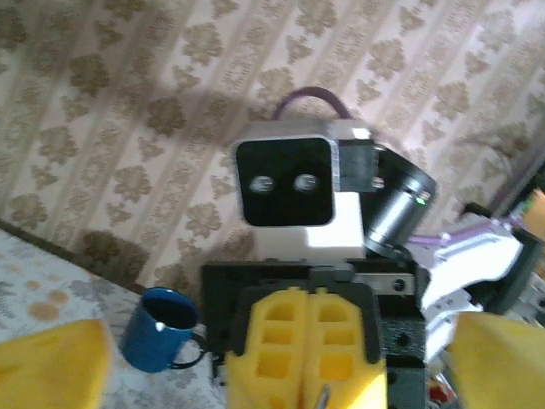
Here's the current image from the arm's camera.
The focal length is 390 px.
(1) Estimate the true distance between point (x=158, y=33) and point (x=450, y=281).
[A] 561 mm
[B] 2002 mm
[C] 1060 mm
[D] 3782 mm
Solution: A
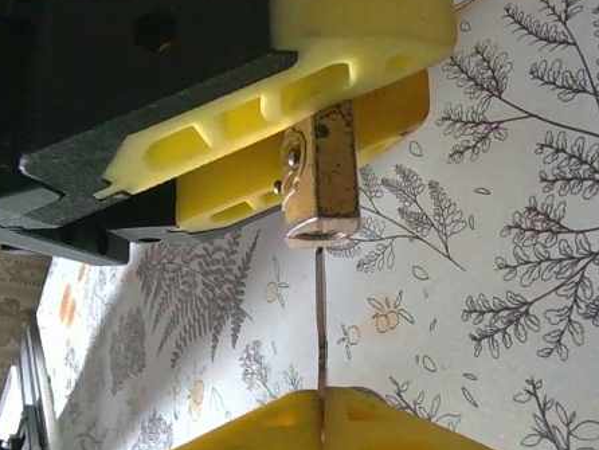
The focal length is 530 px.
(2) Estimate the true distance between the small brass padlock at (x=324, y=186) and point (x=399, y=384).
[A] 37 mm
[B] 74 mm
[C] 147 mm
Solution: B
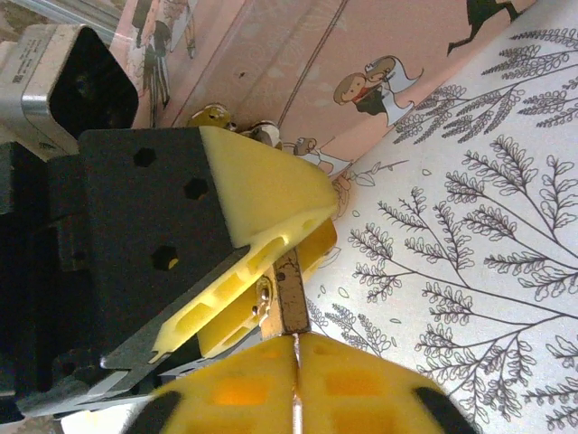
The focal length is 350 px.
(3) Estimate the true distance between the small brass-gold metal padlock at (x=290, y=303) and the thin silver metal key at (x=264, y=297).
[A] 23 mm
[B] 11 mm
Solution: B
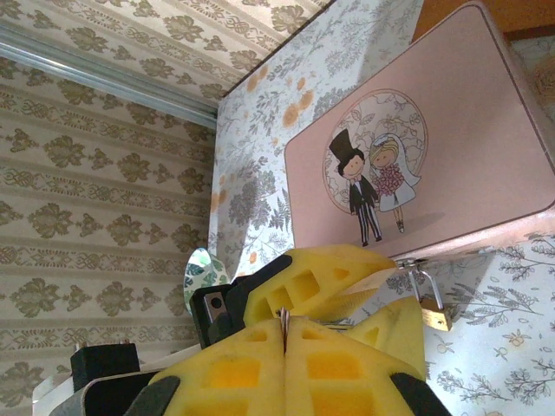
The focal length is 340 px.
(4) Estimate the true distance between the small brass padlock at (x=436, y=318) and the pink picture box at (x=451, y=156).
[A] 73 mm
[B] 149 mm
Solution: B
